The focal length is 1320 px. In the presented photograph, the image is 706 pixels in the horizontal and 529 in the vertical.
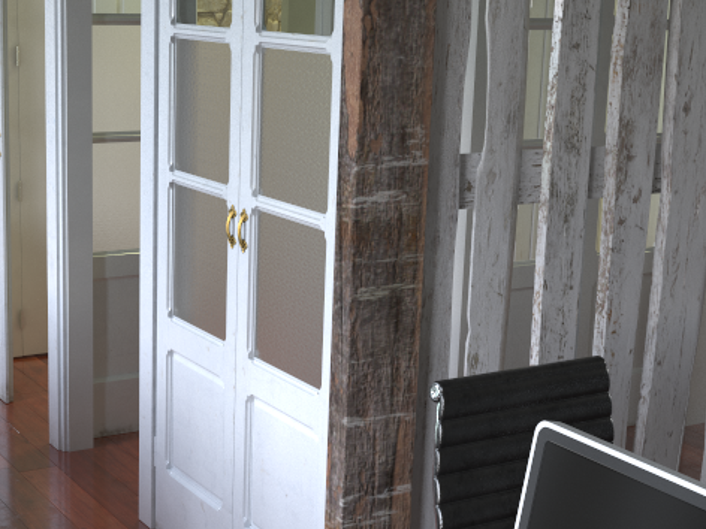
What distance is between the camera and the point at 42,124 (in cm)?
590

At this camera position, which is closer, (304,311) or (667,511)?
(667,511)

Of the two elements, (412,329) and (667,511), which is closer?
(667,511)

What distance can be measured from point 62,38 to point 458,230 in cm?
155

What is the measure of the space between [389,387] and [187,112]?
1.40m

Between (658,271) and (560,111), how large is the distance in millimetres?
526

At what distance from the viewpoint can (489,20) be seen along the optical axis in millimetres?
2780

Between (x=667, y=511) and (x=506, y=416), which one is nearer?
(x=667, y=511)

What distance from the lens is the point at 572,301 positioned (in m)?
3.07

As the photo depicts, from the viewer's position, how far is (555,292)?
3033 mm

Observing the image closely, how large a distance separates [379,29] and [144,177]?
1648 mm

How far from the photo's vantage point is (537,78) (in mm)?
5996

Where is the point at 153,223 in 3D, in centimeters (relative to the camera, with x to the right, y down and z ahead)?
(-61, -13, 404)

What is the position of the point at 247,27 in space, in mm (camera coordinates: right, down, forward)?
(-278, -623, 3471)

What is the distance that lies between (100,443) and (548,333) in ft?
8.11

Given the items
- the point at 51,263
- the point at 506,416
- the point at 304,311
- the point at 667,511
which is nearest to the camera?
the point at 667,511

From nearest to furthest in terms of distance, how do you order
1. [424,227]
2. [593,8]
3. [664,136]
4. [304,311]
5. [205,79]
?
1. [424,227]
2. [593,8]
3. [664,136]
4. [304,311]
5. [205,79]

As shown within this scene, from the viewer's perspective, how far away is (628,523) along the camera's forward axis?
1545 mm

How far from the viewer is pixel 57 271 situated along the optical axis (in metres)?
4.76

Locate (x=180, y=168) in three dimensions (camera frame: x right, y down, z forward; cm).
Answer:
(-51, -29, 391)

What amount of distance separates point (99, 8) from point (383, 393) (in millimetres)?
2518

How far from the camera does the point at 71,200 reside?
15.5ft

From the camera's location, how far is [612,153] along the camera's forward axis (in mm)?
3055
